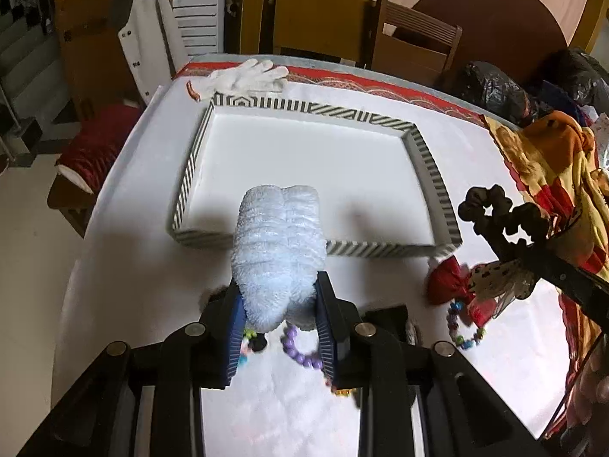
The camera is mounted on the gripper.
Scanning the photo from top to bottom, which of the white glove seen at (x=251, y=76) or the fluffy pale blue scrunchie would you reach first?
The white glove
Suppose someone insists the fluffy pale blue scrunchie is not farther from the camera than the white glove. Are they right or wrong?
Right
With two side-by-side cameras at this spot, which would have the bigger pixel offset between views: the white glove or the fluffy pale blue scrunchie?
The fluffy pale blue scrunchie
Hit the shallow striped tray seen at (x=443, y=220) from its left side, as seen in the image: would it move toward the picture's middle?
No
